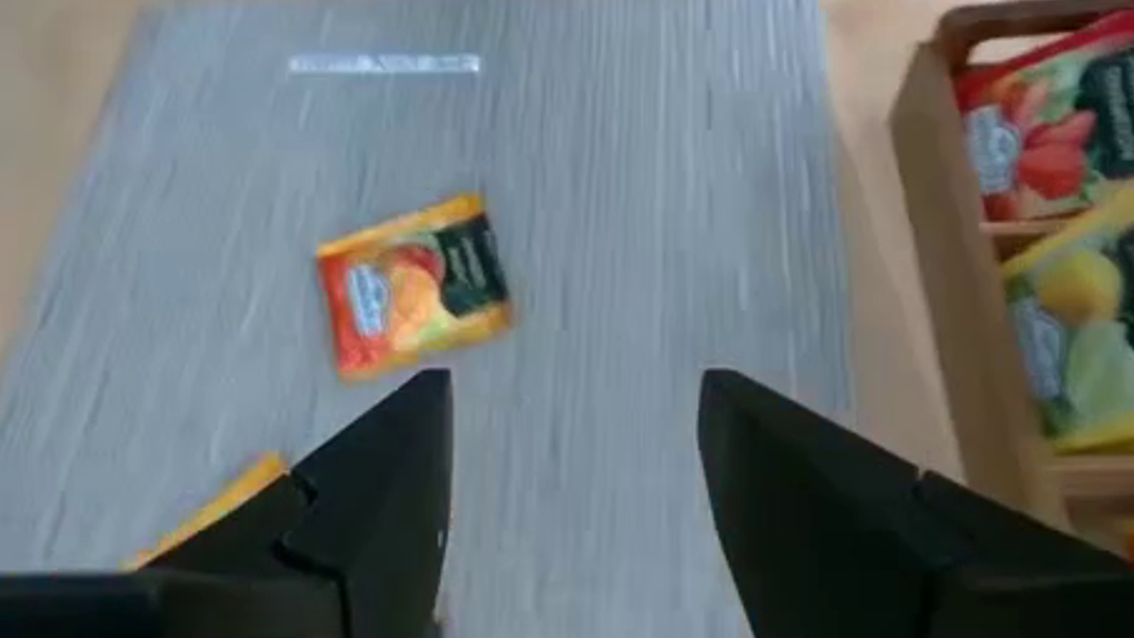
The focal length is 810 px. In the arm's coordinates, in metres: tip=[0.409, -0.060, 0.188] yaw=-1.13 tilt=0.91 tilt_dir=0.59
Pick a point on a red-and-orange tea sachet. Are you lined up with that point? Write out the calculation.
Red-and-orange tea sachet: at (411, 273)
Going straight down, the gripper lands at: (650, 605)
Error right in the picture ~ -0.089 m
Error up in the picture ~ 0.130 m
Picture right, in the arm's axes = (cos(yaw), sin(yaw)) = (cos(-1.13), sin(-1.13)) = (0.427, -0.904)
Picture up, in the arm's axes = (-sin(yaw), cos(yaw)) = (0.904, 0.427)
Move = error right * picture right + error up * picture up = -0.089 * (0.427, -0.904) + 0.130 * (0.904, 0.427) = (0.080, 0.136) m
Target = tip + move = (0.409, -0.060) + (0.080, 0.136) = (0.489, 0.076) m
Distance to move = sqrt(0.080**2 + 0.136**2) = 0.158 m
Lined up (within 0.02 m)? 0.158 >= 0.02, so no
